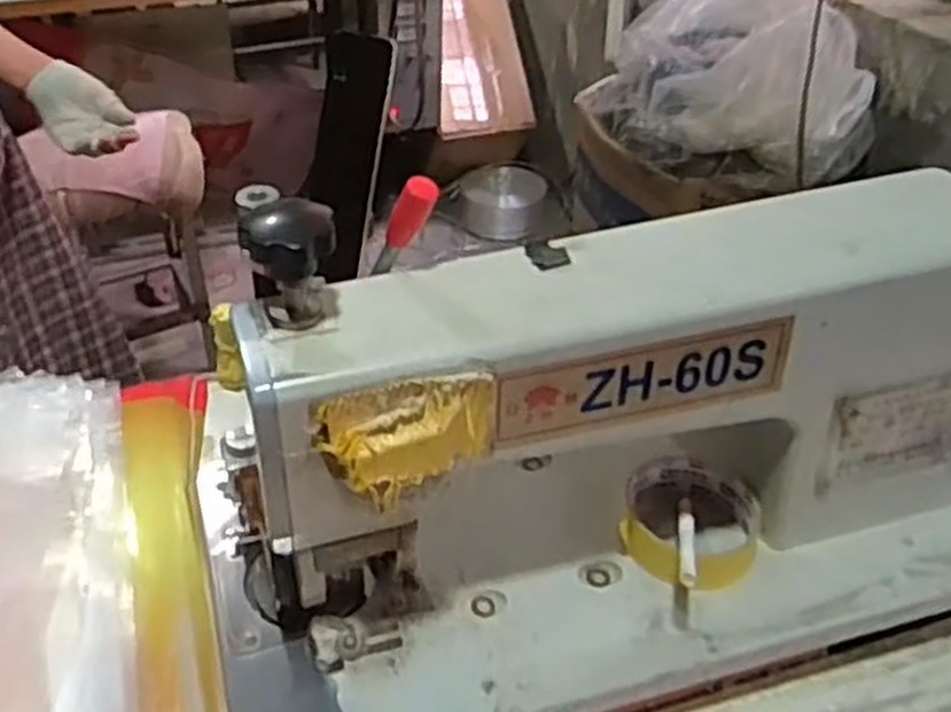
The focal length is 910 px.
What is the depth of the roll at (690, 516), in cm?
57.8
